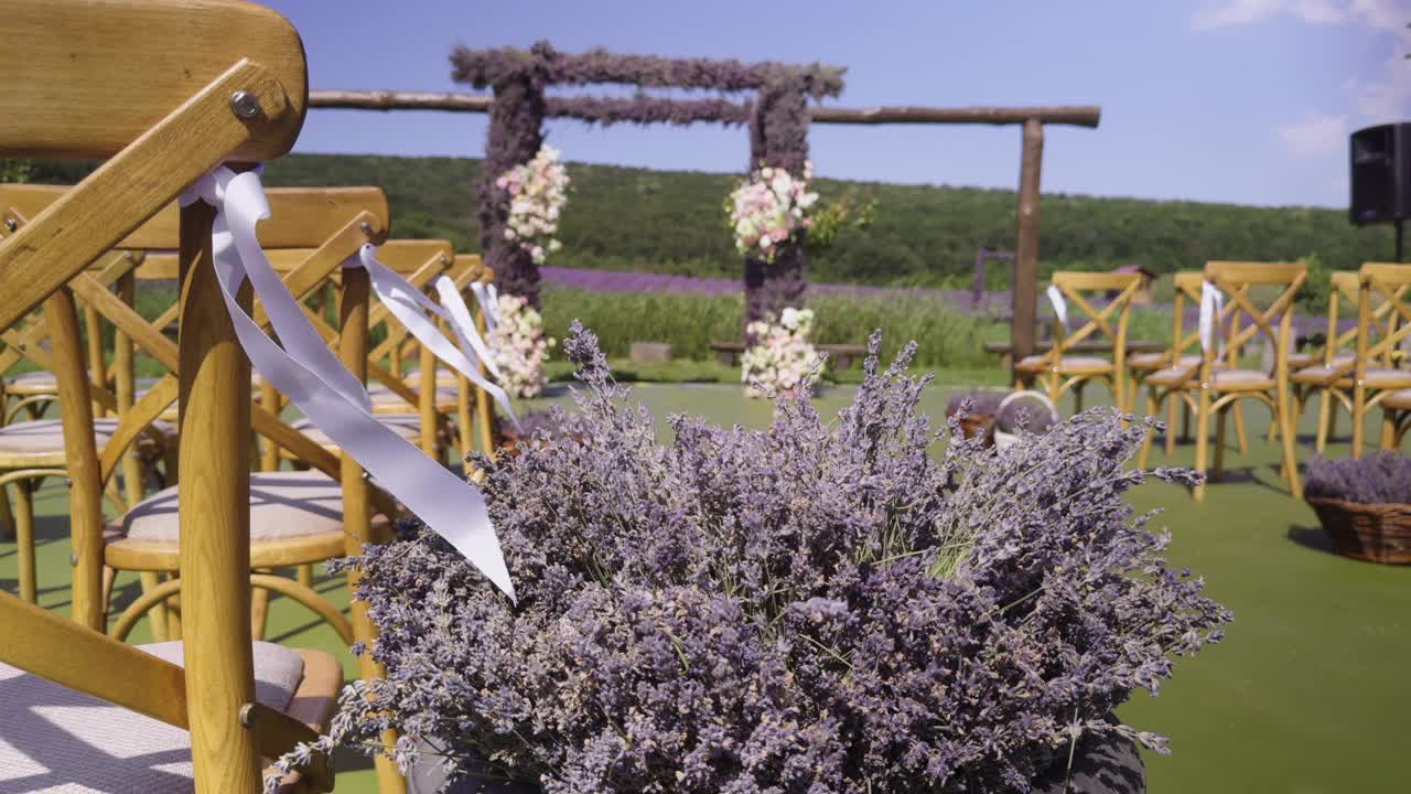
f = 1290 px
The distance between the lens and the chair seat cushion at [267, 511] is 211.2 centimeters.
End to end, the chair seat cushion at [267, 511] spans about 38.6 centimeters.
